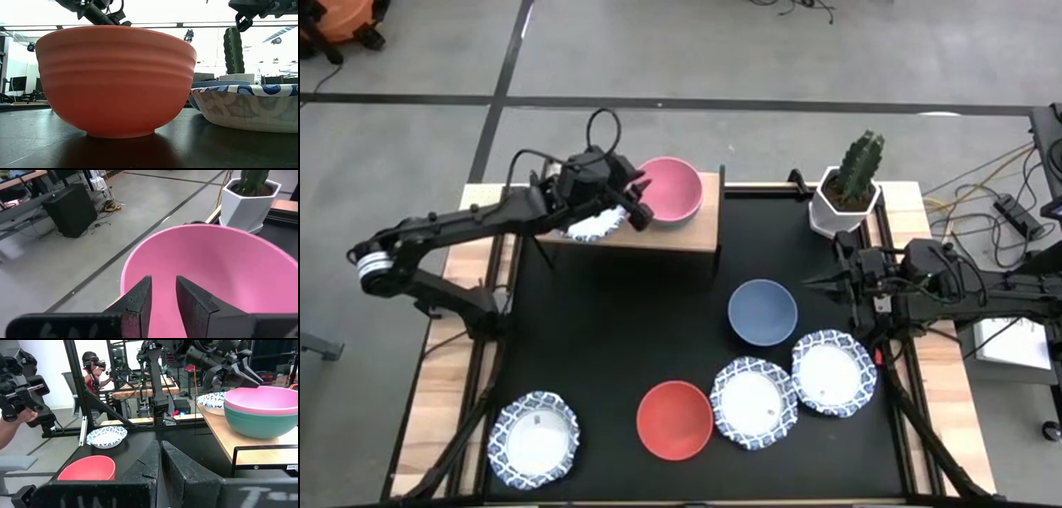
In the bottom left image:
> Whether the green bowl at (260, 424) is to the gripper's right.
Yep
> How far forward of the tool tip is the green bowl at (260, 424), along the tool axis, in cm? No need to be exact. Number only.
17
